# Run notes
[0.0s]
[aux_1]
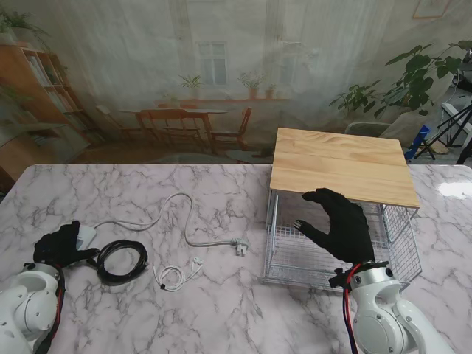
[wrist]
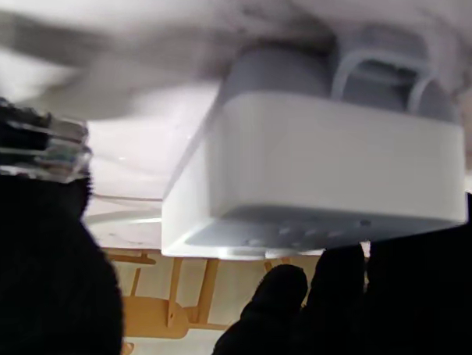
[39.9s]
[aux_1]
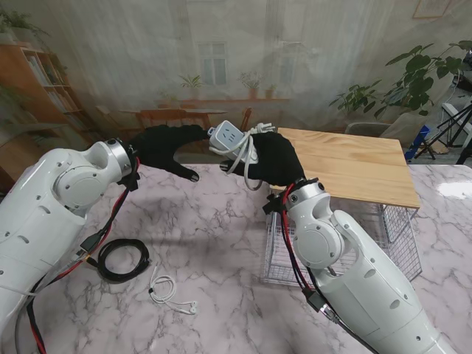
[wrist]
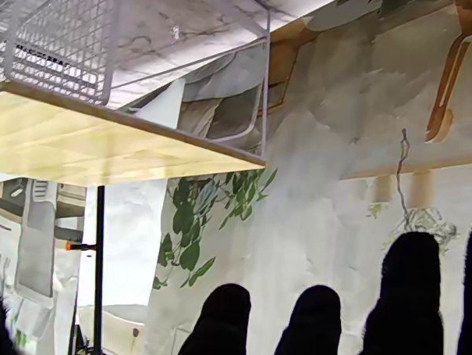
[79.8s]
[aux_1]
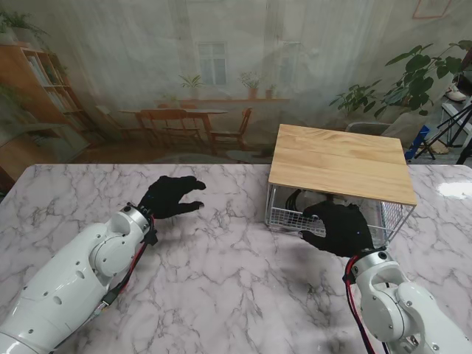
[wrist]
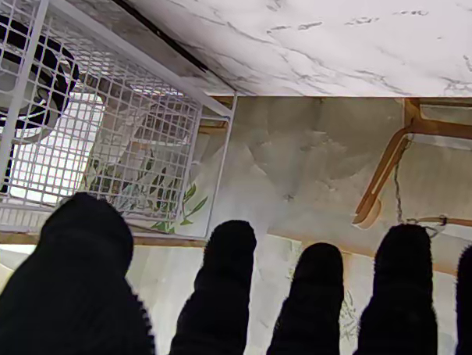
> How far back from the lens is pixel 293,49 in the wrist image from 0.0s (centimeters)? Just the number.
7.1
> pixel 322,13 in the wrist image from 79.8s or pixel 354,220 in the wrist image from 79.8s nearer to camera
pixel 322,13 in the wrist image from 79.8s
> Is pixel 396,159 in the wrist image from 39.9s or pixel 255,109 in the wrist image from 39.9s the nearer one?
pixel 396,159 in the wrist image from 39.9s
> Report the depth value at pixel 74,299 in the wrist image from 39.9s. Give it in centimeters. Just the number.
148.7
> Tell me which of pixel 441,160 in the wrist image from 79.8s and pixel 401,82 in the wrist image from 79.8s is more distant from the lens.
pixel 441,160 in the wrist image from 79.8s
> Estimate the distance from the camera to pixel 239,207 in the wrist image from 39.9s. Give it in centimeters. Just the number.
83.3
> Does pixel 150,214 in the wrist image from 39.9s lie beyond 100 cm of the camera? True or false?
true
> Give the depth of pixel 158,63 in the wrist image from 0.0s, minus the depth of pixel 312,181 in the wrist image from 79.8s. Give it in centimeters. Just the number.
-56.7
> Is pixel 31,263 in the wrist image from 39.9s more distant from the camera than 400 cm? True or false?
false
